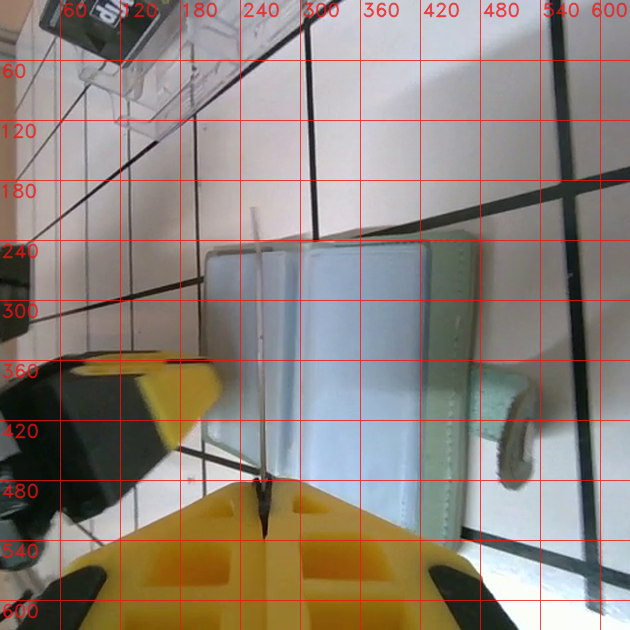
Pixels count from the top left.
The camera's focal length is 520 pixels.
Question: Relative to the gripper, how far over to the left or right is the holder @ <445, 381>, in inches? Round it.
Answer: 2 inches to the right.

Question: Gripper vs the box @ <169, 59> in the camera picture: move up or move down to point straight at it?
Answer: Up.

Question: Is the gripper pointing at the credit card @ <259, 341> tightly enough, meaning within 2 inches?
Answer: Yes.

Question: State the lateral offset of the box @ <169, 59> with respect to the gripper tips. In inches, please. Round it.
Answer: 2 inches to the left.

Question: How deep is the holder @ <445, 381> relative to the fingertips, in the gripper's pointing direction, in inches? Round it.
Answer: 3 inches.

